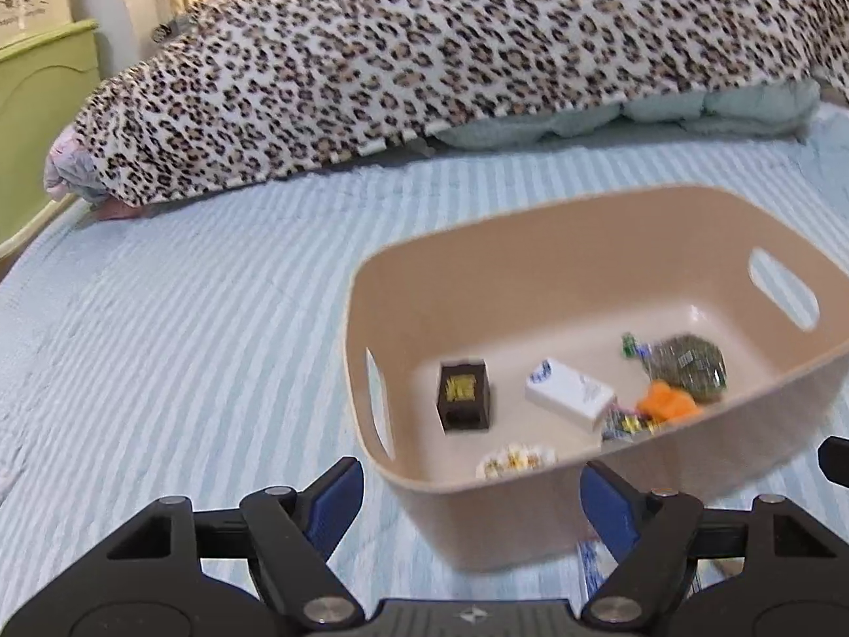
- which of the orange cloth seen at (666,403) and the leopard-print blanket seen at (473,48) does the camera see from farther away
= leopard-print blanket
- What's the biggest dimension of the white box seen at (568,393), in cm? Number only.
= 6.1
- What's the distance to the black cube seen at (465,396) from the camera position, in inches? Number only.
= 12.7
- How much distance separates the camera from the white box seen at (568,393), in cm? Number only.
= 33.3
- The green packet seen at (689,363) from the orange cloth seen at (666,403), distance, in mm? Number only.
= 44
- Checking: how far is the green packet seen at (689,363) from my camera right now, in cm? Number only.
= 32.2
